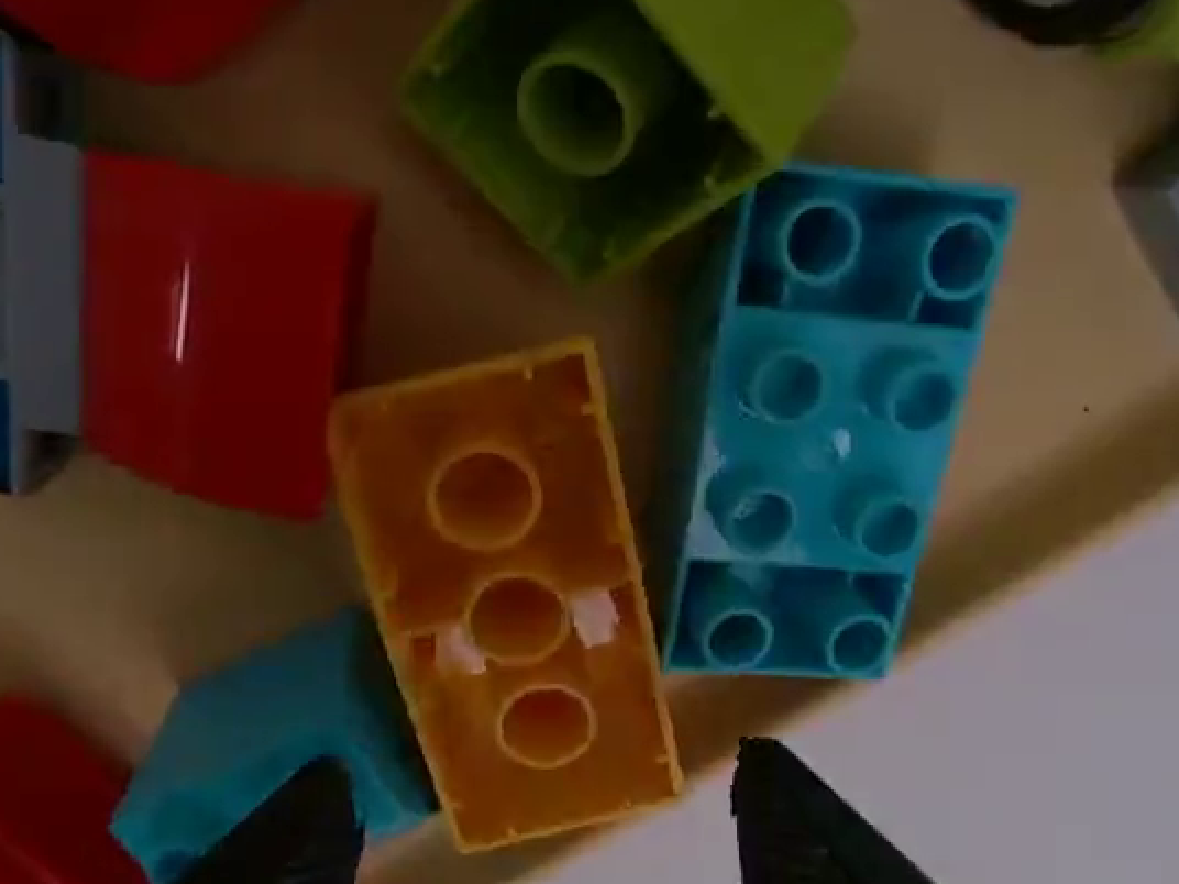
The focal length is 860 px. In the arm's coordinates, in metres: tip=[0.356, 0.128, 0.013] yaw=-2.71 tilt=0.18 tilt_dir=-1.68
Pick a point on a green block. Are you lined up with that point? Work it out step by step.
Green block: pixel (612, 89)
Where the gripper would land: (540, 723)
Gap right in the picture ≈ 0.007 m
Gap up in the picture ≈ 0.073 m
Picture right, in the arm's axes = (cos(yaw), sin(yaw)) = (cos(-2.71), sin(-2.71)) = (-0.908, -0.418)
Picture up, in the arm's axes = (-sin(yaw), cos(yaw)) = (0.418, -0.908)
Move = gap right * picture right + gap up * picture up = 0.007 * (-0.908, -0.418) + 0.073 * (0.418, -0.908) = (0.024, -0.069) m
New position = tip + move = (0.356, 0.128) + (0.024, -0.069) = (0.380, 0.059) m
Length of the move = sqrt(0.024^2 + (-0.069)^2) = 0.073 m
Lined up (within 0.02 m)? 0.073 >= 0.02, so no
